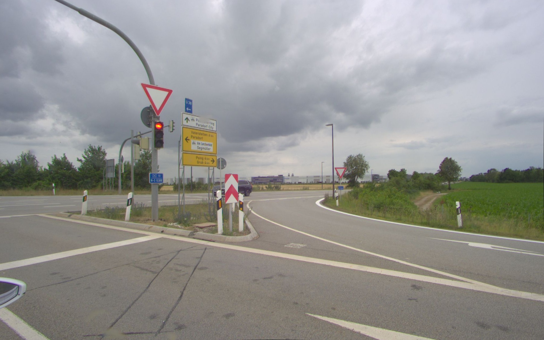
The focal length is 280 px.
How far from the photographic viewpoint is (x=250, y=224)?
28.6 ft

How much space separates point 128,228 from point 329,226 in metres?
6.42

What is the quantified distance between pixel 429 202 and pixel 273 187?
30.0 m

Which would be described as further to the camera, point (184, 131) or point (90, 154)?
point (90, 154)

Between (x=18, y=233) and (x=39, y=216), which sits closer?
(x=18, y=233)

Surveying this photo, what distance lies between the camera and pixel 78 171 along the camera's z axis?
3928cm

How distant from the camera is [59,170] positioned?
38.5 metres

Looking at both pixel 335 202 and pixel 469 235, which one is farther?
pixel 335 202

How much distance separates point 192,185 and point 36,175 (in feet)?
67.9

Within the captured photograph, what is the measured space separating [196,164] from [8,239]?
701 cm

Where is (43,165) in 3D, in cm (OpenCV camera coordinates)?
(-3195, -131, 3883)

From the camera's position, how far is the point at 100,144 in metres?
41.6

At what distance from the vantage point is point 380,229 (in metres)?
9.33

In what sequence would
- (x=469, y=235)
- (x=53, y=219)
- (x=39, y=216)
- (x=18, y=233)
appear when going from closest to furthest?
1. (x=18, y=233)
2. (x=469, y=235)
3. (x=53, y=219)
4. (x=39, y=216)

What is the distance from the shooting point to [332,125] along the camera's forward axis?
2642cm

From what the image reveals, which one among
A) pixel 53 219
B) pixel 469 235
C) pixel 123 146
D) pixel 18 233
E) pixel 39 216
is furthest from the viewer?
pixel 123 146

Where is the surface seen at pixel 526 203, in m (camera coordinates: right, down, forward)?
(28.27, 3.00, 30.93)

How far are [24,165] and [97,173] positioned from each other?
29.5ft

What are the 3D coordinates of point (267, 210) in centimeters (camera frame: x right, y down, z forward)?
(-28, 187, 1540)

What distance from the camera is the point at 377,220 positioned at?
12964 millimetres

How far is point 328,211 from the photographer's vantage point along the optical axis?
1661 cm

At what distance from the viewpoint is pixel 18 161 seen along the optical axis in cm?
3769

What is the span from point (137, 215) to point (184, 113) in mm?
4626
